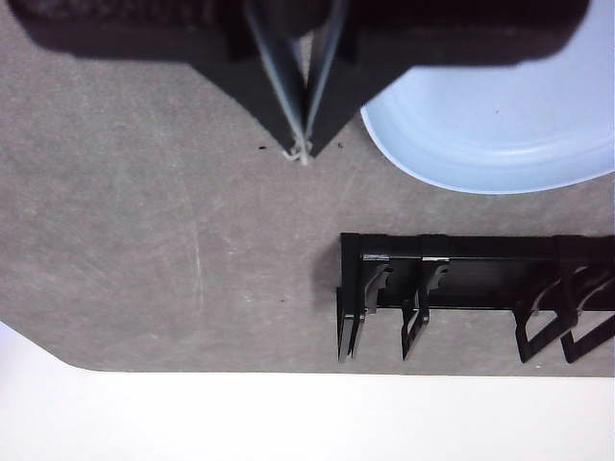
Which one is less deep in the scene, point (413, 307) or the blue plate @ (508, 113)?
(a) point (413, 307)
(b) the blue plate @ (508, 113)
b

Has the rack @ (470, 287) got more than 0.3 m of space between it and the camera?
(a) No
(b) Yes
b

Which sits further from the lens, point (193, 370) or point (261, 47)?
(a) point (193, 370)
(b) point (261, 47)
a

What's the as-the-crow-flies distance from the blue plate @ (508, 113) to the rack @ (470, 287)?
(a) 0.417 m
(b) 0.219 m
b

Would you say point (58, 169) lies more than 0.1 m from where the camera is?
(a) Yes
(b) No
a

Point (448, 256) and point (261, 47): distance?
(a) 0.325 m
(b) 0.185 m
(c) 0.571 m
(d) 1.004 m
a

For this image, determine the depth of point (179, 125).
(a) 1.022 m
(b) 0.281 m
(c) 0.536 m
b

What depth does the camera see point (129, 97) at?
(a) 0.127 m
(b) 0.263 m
b

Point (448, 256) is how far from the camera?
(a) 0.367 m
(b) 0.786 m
a

